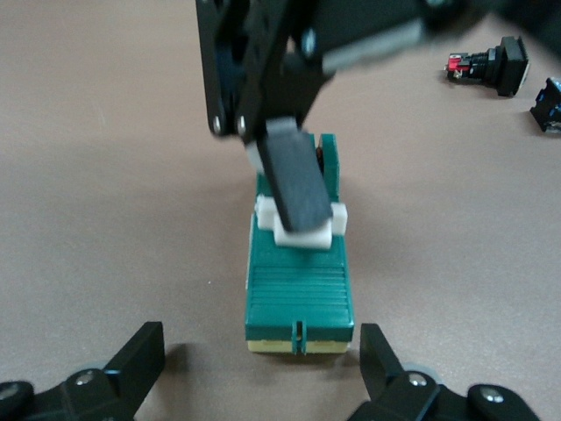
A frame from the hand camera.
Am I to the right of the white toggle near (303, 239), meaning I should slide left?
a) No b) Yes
a)
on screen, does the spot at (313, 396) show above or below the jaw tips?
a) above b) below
b)
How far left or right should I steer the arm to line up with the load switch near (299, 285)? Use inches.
Right 0.7 inches
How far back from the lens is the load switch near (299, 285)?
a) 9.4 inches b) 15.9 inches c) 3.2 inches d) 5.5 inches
d)
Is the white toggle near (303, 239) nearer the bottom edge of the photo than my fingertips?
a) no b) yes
a)
